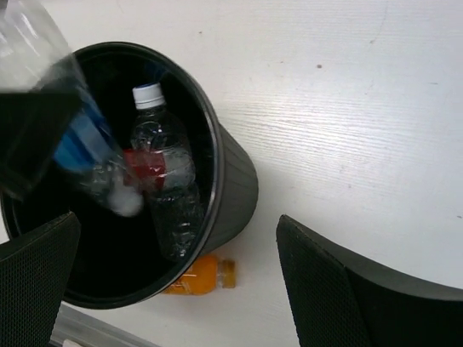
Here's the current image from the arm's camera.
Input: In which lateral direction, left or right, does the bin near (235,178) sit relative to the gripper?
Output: Right
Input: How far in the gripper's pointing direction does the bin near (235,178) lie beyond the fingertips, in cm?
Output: About 13.4 cm
